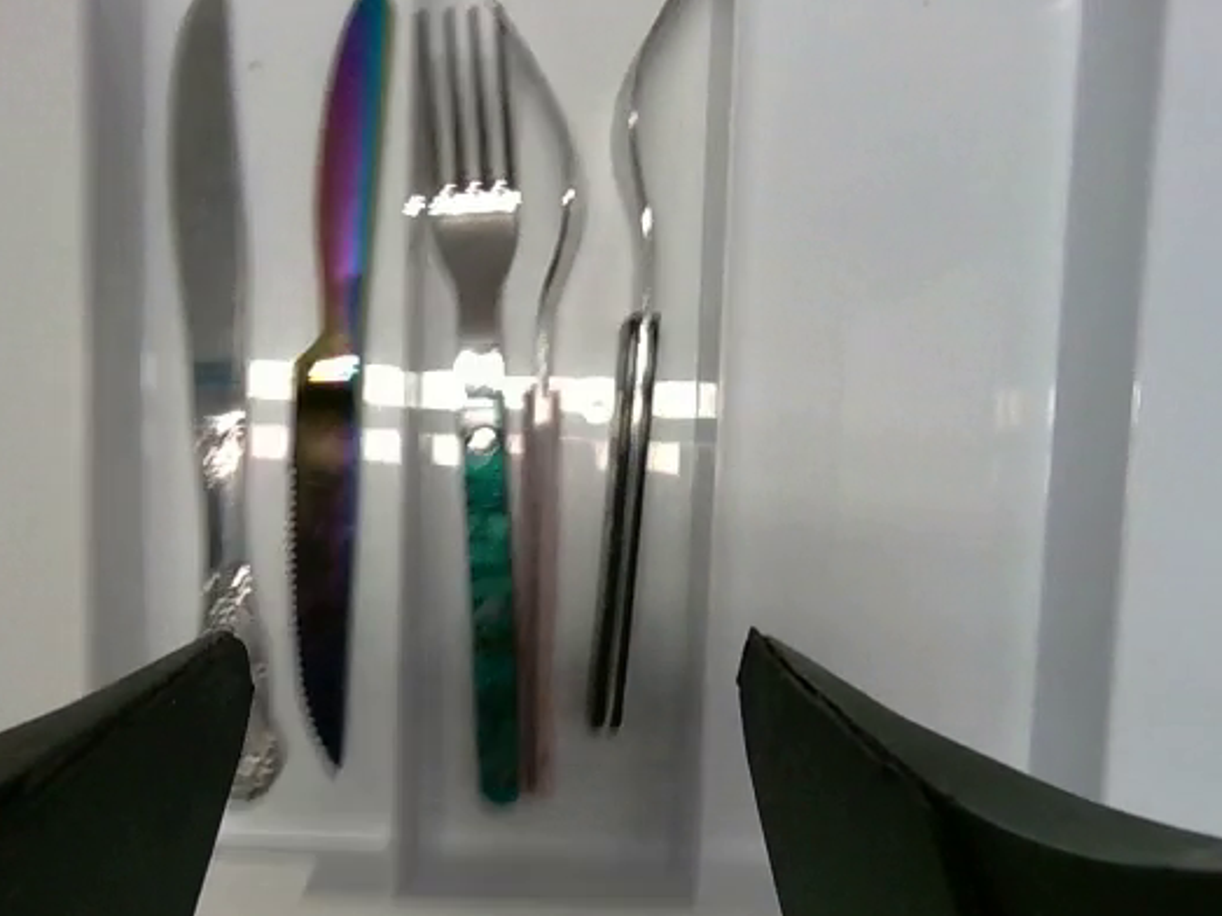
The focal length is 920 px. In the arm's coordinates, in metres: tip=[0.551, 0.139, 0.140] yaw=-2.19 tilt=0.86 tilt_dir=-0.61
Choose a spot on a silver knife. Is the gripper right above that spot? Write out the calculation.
Silver knife: pixel (209, 330)
Going straight down, the gripper lands at: (517, 600)
Error right in the image ≈ -0.090 m
Error up in the image ≈ 0.078 m
Image right, in the arm's axes = (cos(yaw), sin(yaw)) = (cos(-2.19), sin(-2.19)) = (-0.580, -0.814)
Image up, in the arm's axes = (-sin(yaw), cos(yaw)) = (0.814, -0.580)
Move = error right × image right + error up × image up = -0.090 × (-0.580, -0.814) + 0.078 × (0.814, -0.580) = (0.116, 0.028) m
Goal = tip + move = (0.551, 0.139) + (0.116, 0.028) = (0.667, 0.167) m
Length of the move = √(0.116² + 0.028²) = 0.119 m
Lined up (within 0.02 m)? 0.119 ≥ 0.02, so no
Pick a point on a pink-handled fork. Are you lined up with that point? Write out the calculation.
Pink-handled fork: pixel (552, 470)
Going straight down, the gripper lands at: (517, 600)
Error right in the image ≈ 0.009 m
Error up in the image ≈ 0.037 m
Image right, in the arm's axes = (cos(yaw), sin(yaw)) = (cos(-2.19), sin(-2.19)) = (-0.580, -0.814)
Image up, in the arm's axes = (-sin(yaw), cos(yaw)) = (0.814, -0.580)
Move = error right × image right + error up × image up = 0.009 × (-0.580, -0.814) + 0.037 × (0.814, -0.580) = (0.025, -0.029) m
Goal = tip + move = (0.551, 0.139) + (0.025, -0.029) = (0.576, 0.110) m
Length of the move = √(0.025² + (-0.029)²) = 0.038 m
Lined up (within 0.02 m)? 0.038 ≥ 0.02, so no
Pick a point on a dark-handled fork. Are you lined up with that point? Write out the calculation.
Dark-handled fork: pixel (625, 496)
Going straight down, the gripper lands at: (517, 600)
Error right in the image ≈ 0.030 m
Error up in the image ≈ 0.030 m
Image right, in the arm's axes = (cos(yaw), sin(yaw)) = (cos(-2.19), sin(-2.19)) = (-0.580, -0.814)
Image up, in the arm's axes = (-sin(yaw), cos(yaw)) = (0.814, -0.580)
Move = error right × image right + error up × image up = 0.030 × (-0.580, -0.814) + 0.030 × (0.814, -0.580) = (0.007, -0.042) m
Goal = tip + move = (0.551, 0.139) + (0.007, -0.042) = (0.558, 0.097) m
Length of the move = √(0.007² + (-0.042)²) = 0.043 m
Lined up (within 0.02 m)? 0.043 ≥ 0.02, so no
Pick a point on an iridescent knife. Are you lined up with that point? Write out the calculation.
Iridescent knife: pixel (332, 447)
Going straight down, the gripper lands at: (517, 600)
Error right in the image ≈ -0.054 m
Error up in the image ≈ 0.044 m
Image right, in the arm's axes = (cos(yaw), sin(yaw)) = (cos(-2.19), sin(-2.19)) = (-0.580, -0.814)
Image up, in the arm's axes = (-sin(yaw), cos(yaw)) = (0.814, -0.580)
Move = error right × image right + error up × image up = -0.054 × (-0.580, -0.814) + 0.044 × (0.814, -0.580) = (0.067, 0.018) m
Goal = tip + move = (0.551, 0.139) + (0.067, 0.018) = (0.618, 0.157) m
Length of the move = √(0.067² + 0.018²) = 0.069 m
Lined up (within 0.02 m)? 0.069 ≥ 0.02, so no
